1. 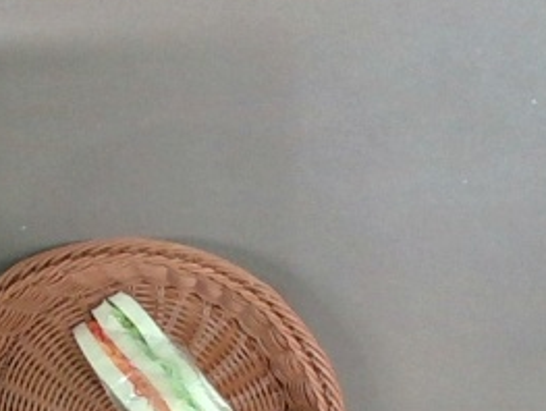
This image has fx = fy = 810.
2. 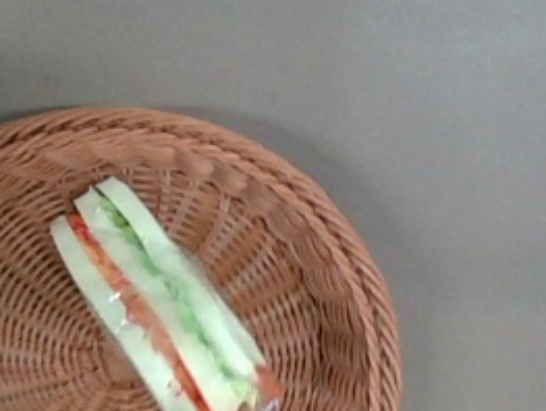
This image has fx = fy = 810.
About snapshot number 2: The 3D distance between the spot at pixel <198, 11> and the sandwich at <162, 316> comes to 16.2 centimetres.
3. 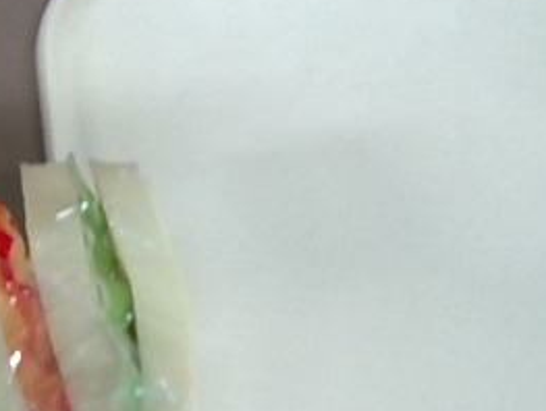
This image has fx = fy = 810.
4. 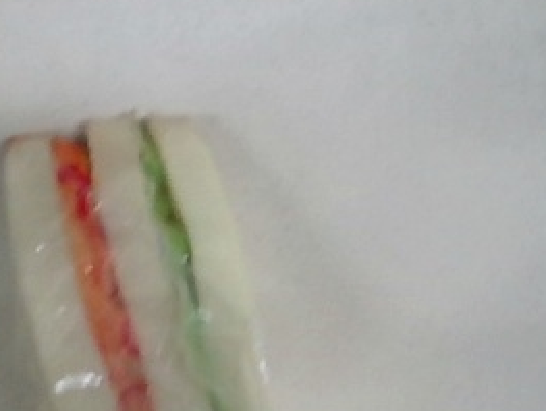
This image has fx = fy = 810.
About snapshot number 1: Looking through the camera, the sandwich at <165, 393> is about 48.1 centimetres away.
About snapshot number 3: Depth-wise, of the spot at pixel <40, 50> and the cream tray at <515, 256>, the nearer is the spot at pixel <40, 50>.
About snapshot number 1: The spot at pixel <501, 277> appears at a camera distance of 58.8 centimetres.
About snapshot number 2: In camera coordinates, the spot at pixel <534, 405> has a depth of 48.6 centimetres.
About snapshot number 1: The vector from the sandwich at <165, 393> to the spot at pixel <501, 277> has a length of 26.0 centimetres.
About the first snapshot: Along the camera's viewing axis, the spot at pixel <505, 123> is 58.2 centimetres out.
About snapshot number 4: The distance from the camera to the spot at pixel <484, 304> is 23.9 centimetres.
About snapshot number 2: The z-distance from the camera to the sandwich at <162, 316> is 36.4 centimetres.
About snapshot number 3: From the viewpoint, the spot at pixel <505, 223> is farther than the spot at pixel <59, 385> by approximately 16.9 centimetres.
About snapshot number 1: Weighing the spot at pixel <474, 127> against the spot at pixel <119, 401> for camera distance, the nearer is the spot at pixel <119, 401>.
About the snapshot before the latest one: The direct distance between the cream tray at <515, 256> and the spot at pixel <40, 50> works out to 19.2 centimetres.
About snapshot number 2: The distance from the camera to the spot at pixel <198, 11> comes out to 42.2 centimetres.
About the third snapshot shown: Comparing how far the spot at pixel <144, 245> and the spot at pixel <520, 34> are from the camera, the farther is the spot at pixel <520, 34>.
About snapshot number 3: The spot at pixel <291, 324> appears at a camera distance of 30.6 centimetres.
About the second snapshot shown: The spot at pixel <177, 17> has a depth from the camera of 42.2 centimetres.
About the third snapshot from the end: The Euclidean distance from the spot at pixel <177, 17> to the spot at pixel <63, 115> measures 8.3 centimetres.
